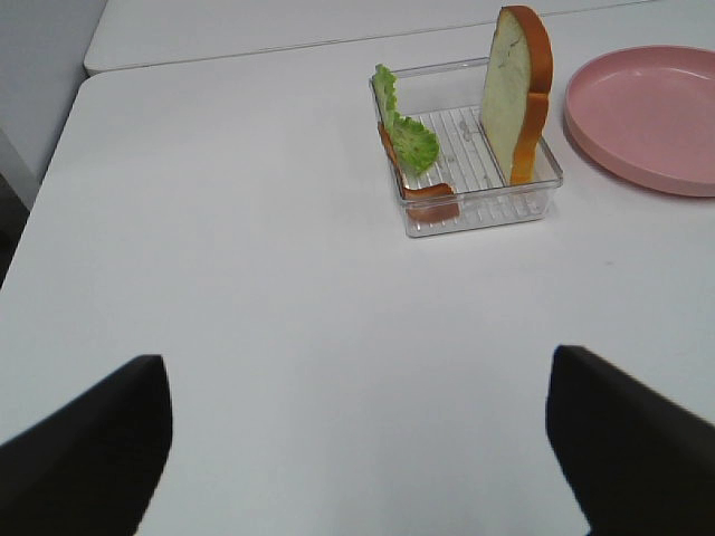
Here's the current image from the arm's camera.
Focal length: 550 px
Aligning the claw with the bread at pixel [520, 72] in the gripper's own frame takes 13.7 centimetres to the right and 4.3 centimetres up.
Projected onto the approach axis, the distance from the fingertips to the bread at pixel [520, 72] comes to 36.2 centimetres.
